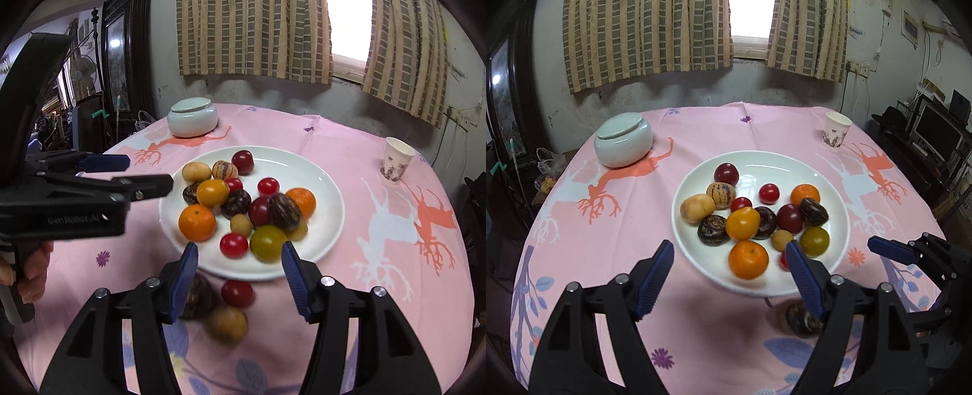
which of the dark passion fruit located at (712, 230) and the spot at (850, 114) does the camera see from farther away The spot at (850, 114)
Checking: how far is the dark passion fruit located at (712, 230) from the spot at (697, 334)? 12.7 cm
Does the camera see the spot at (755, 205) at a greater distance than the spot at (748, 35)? No
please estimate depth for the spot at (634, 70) 71.7 cm
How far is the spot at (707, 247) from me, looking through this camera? 22.9 cm
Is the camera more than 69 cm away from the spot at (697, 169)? No
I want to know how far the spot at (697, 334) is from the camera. 15.9 cm
